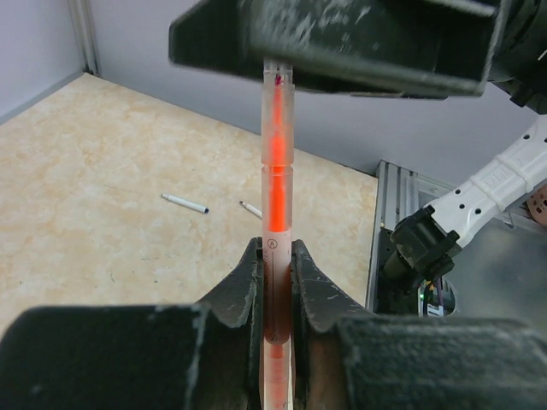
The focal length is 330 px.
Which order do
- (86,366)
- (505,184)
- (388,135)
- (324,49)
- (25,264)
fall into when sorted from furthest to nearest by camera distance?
1. (388,135)
2. (25,264)
3. (505,184)
4. (324,49)
5. (86,366)

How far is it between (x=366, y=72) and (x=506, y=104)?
667 millimetres

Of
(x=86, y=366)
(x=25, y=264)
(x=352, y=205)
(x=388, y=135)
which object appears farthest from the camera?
(x=388, y=135)

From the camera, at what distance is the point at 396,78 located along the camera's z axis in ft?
0.339

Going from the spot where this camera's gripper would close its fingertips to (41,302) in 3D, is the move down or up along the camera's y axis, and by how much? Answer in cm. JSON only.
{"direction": "down", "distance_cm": 10.3}

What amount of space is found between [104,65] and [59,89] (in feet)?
0.445

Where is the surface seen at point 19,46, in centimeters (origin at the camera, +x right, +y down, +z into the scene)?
(-48.1, -29.6, 61.5)

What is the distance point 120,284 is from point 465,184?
482 millimetres

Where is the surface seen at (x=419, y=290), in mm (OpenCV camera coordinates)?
(231, 140, 544)

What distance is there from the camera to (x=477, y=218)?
16.55 inches

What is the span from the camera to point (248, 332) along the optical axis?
0.074 meters

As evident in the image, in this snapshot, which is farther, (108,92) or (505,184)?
(108,92)

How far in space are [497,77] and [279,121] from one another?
174mm

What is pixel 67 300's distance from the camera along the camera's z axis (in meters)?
0.424

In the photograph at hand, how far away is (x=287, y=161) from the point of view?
97 millimetres

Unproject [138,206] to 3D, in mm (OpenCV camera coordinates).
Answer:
(-228, 1, 546)

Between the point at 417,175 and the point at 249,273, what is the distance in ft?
2.432

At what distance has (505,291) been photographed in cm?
59.5

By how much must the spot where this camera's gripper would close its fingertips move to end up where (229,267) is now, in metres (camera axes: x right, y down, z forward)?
(-0.075, 0.076, 0.359)

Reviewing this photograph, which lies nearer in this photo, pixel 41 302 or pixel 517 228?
pixel 41 302

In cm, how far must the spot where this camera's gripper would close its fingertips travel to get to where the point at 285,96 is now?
7.5

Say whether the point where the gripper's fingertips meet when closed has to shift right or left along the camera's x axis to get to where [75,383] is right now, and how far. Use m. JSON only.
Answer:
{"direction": "left", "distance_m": 0.020}

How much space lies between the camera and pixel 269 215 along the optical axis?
0.104 metres

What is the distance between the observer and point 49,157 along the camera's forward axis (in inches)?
22.45

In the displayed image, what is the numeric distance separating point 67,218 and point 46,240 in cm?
4.5

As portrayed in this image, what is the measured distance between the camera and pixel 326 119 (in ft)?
2.393
